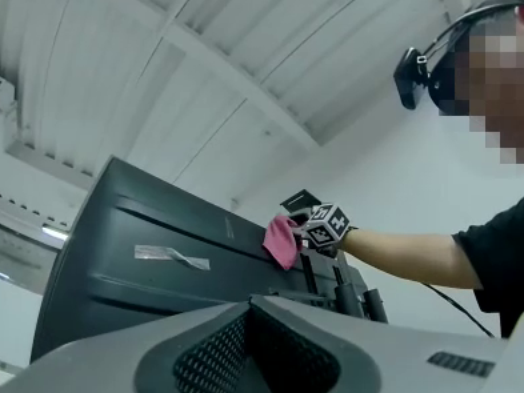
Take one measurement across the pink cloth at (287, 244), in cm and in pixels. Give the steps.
Actual size: about 10.5 cm
Opposite edges: (269, 226), (297, 254)
Size in pixels = sqrt((297 - 269)^2 + (254 - 226)^2) = 40 px
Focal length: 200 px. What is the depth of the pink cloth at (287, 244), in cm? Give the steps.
Distance from the camera = focal length * actual size / size in pixels = 200 * 10.5 / 40 = 52.5 cm
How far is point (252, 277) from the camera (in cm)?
40.0
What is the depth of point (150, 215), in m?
0.316
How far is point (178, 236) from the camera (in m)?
0.334
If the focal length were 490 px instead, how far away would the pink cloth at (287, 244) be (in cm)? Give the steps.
Distance from the camera = focal length * actual size / size in pixels = 490 * 10.5 / 40 = 128.6 cm
